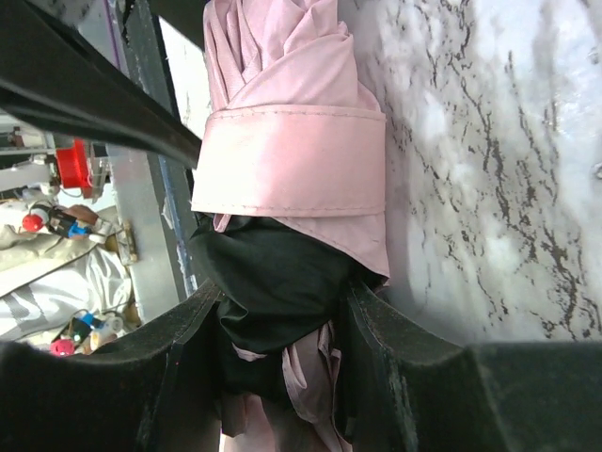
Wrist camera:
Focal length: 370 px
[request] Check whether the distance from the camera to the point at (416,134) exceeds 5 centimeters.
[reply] yes
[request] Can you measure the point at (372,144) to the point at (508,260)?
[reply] around 4.9 centimeters
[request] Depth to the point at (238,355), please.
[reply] around 9.8 centimeters
